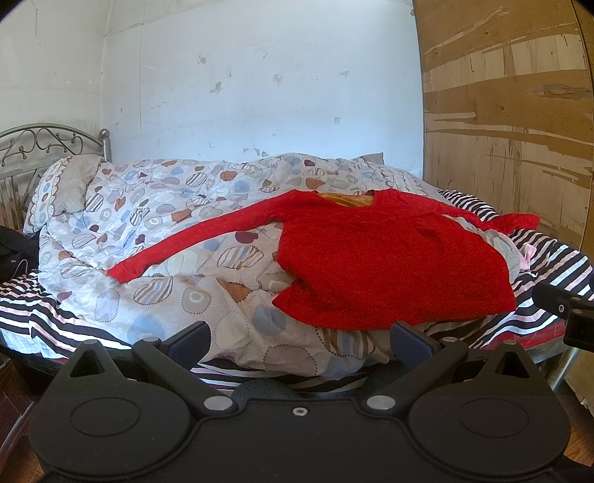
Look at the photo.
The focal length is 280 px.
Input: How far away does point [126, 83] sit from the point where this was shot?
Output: About 1.442 m.
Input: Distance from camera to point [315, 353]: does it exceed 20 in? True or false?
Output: False.
